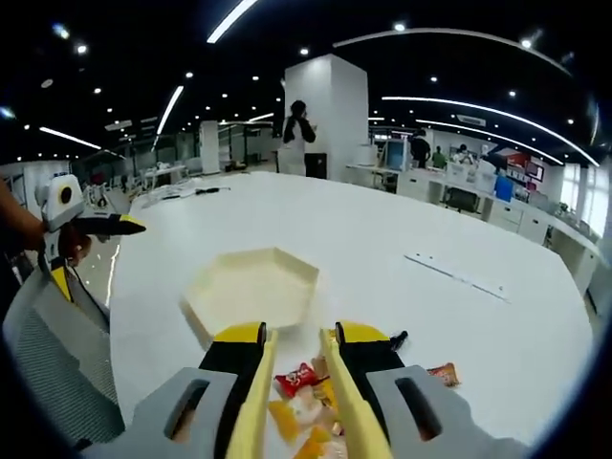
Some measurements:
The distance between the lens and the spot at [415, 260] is 397 mm.
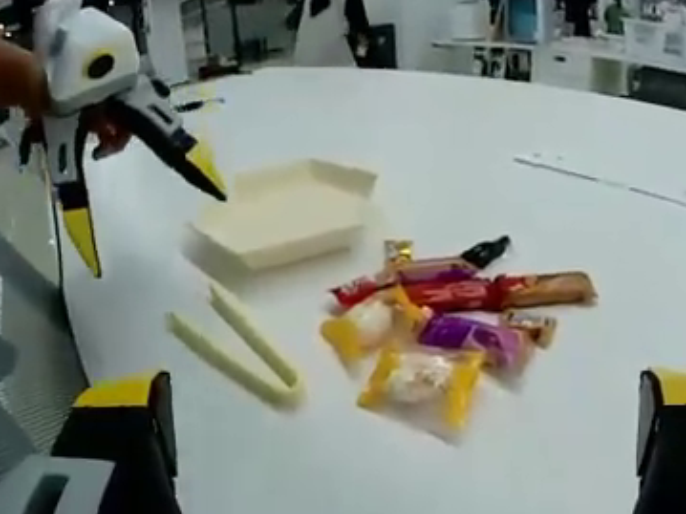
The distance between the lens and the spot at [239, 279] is 376 mm.
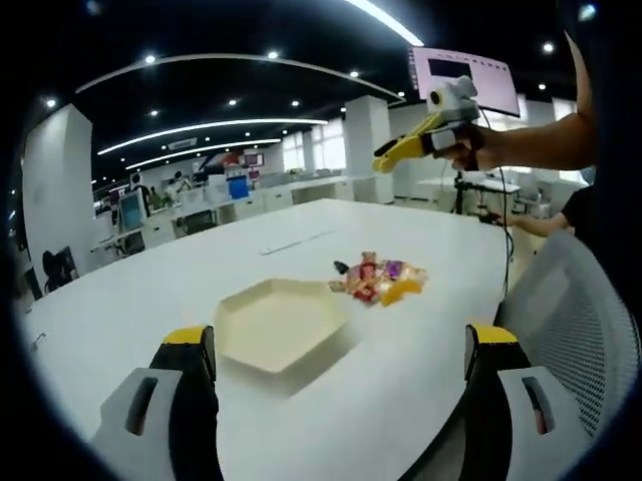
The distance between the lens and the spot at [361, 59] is 2641 mm.
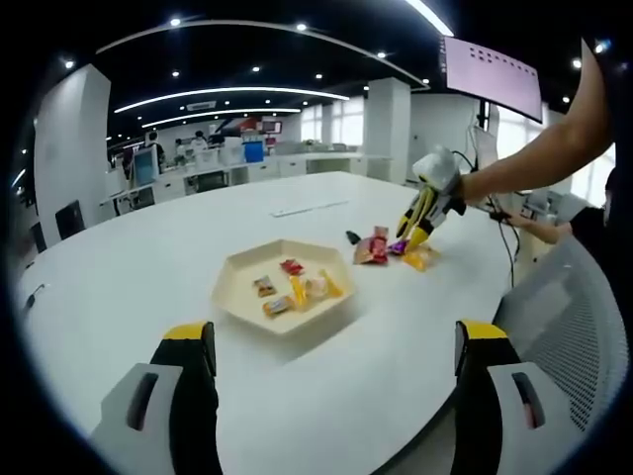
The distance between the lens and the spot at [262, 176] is 2420 mm.
